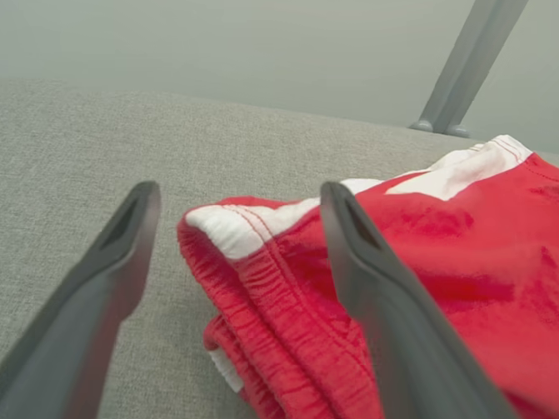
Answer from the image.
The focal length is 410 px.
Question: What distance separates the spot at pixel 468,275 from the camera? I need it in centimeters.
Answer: 17.9 centimeters.

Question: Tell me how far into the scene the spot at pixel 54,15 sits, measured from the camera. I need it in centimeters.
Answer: 55.2 centimeters.

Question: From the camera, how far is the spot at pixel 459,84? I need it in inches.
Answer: 26.9 inches.

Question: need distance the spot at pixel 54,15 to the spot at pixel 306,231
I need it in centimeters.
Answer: 61.3 centimeters.

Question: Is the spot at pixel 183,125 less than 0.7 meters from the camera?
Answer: Yes.

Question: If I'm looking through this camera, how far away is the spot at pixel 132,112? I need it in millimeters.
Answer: 317 millimeters.

